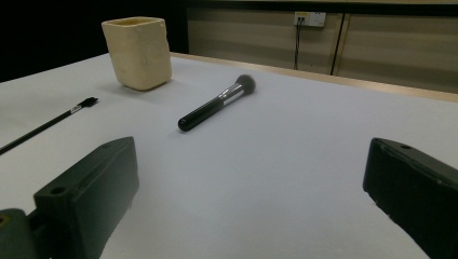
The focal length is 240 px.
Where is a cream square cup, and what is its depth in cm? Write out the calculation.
Location: (139, 51)
Edge pixels: (110, 58), (168, 49)
Size in pixels = √((168 − 110)² + (58 − 49)²) = 59 px
Actual size ≈ 10.0 cm
Distance = focal length × actual size / size in pixels = 240 × 10.0 / 59 = 40.7 cm
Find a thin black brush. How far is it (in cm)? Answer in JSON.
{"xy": [46, 126], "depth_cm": 31.6}
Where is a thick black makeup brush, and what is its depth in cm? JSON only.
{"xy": [214, 103], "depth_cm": 33.2}
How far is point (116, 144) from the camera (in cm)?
8.2
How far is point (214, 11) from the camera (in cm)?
158.1
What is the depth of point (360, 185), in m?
0.216
